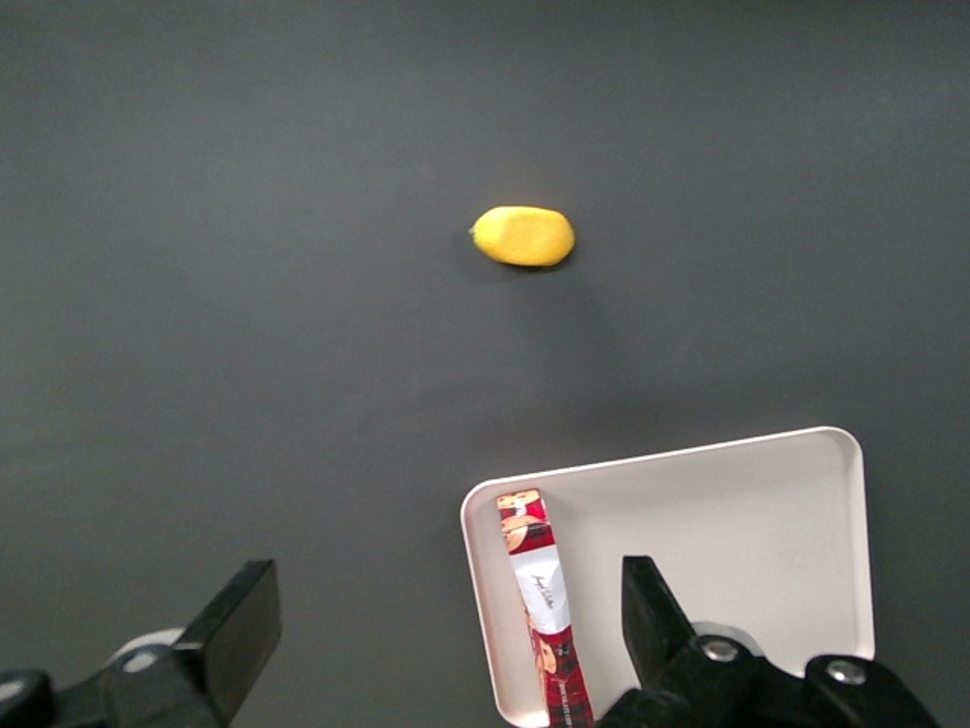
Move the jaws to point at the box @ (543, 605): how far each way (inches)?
2.3 inches right, 7.6 inches down
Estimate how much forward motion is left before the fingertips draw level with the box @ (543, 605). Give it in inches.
about 11.7 inches
